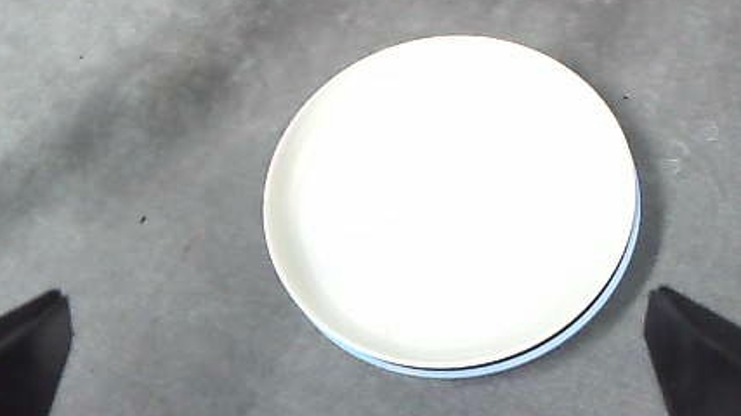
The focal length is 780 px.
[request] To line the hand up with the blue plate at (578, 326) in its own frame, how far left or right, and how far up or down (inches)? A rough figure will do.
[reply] To center the blue plate at (578, 326) on the tool axis, the gripper moves 4 in to the right and 6 in down.
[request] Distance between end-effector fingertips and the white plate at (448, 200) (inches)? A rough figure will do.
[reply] Looks like 13 in.
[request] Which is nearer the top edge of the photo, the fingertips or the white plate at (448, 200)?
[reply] The white plate at (448, 200) is closer to the top edge than the fingertips.
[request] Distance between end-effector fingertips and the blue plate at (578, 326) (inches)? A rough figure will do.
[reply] Looks like 11 in.
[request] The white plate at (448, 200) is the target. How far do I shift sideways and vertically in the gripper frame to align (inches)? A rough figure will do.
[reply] Shift 2 in to the right and 5 in down.
